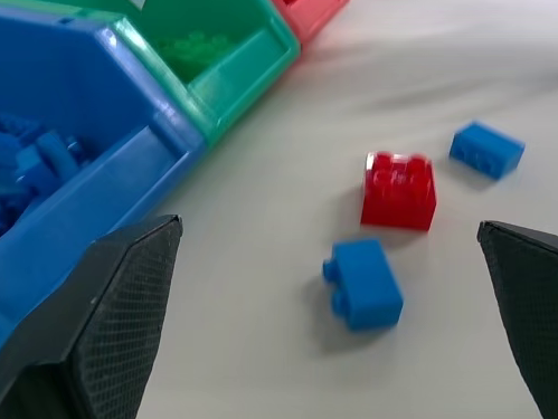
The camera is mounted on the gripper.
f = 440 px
pixel (305, 10) range from camera	0.317 metres
pixel (238, 160) distance to camera	0.254 metres
estimated 3D distance, pixel (545, 398) to pixel (67, 178)	0.195 metres
lens-to-pixel (325, 246) distance	0.205 metres
depth of pixel (67, 178)	0.200 metres
closer: pixel (456, 150) or pixel (190, 144)	Pixel (190, 144)
distance from camera to pixel (545, 398)	0.073 metres
